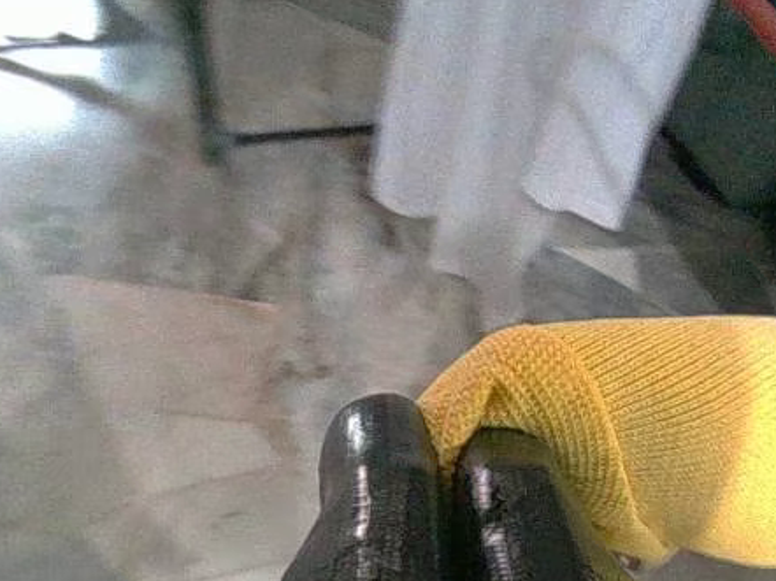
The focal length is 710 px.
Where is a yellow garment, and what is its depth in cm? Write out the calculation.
Location: (761, 443)
Edges: (681, 318), (681, 548)
Size in pixels = 548 − 318 = 230 px
Physical size ≈ 3.4 cm
Distance = focal length × physical size ÷ size in pixels = 710 × 3.4 ÷ 230 = 10.5 cm
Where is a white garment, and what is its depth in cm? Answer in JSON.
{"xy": [531, 92], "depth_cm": 77.9}
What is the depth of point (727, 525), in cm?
10.3
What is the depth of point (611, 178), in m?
0.735
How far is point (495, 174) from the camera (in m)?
0.886
